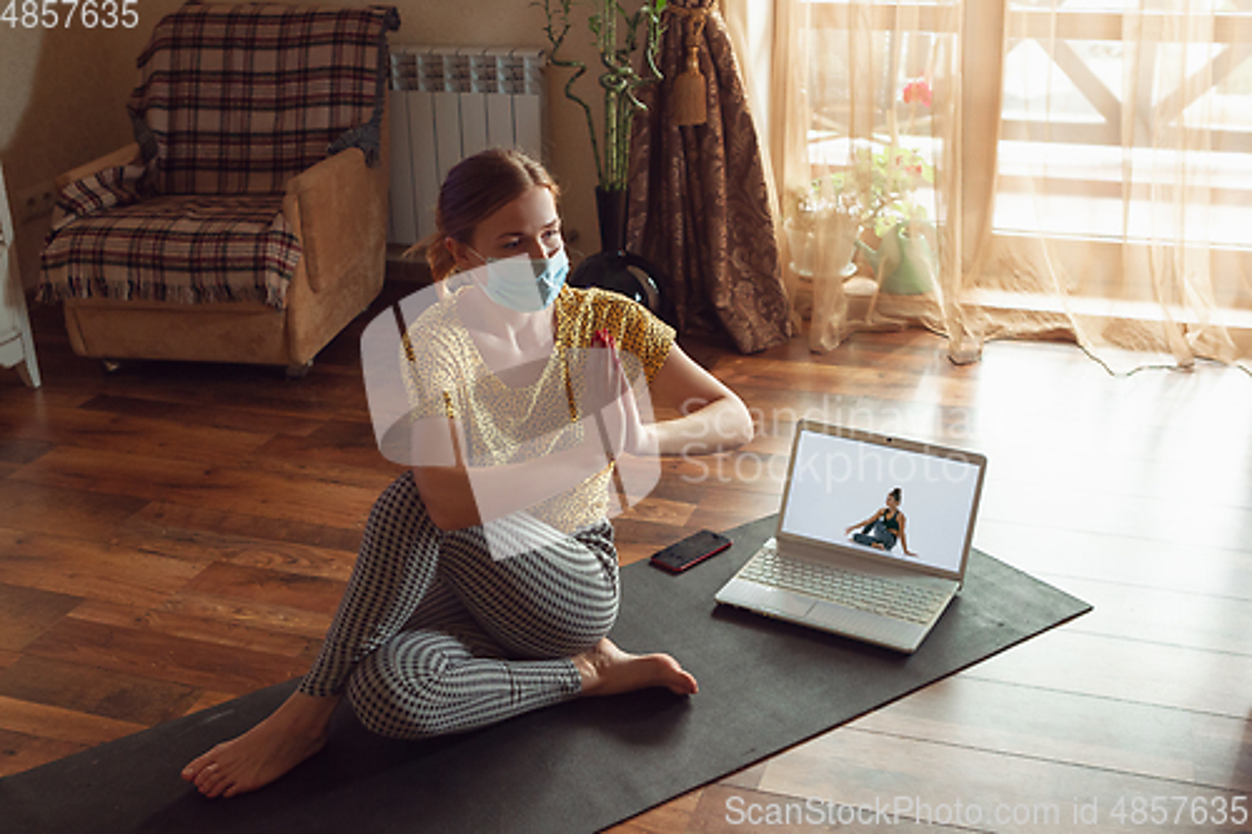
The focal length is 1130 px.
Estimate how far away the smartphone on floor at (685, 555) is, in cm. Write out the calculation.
Edges: (658, 568), (722, 534)
Physical size ≈ 14.0 cm
Apparent size = √((722 − 658)² + (568 − 534)²) = 72 px
Distance = focal length × physical size ÷ apparent size = 1130 × 14.0 ÷ 72 = 219.7 cm
